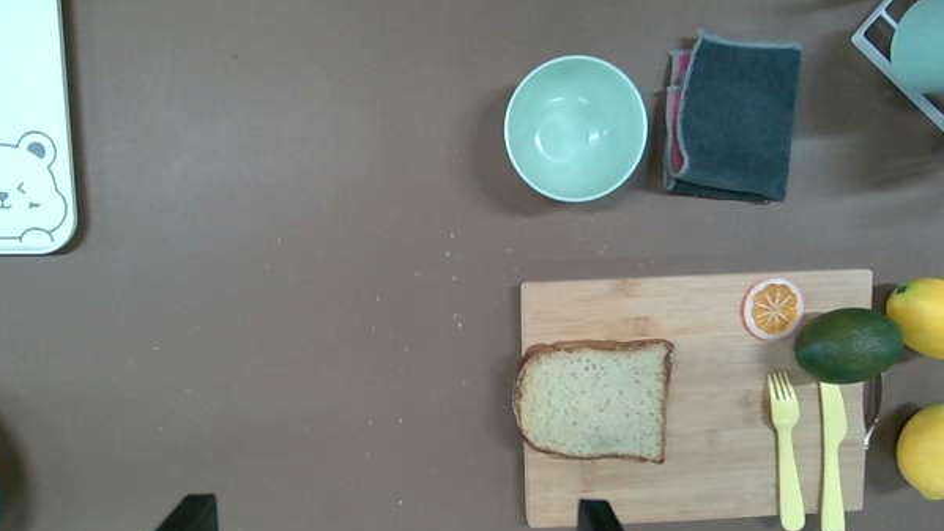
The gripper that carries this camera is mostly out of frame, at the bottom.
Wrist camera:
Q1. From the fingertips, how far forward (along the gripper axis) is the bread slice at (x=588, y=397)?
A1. About 15.1 inches, forward only.

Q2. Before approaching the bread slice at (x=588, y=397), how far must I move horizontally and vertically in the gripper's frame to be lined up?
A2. You'd move 5.8 inches right and 3.3 inches down.

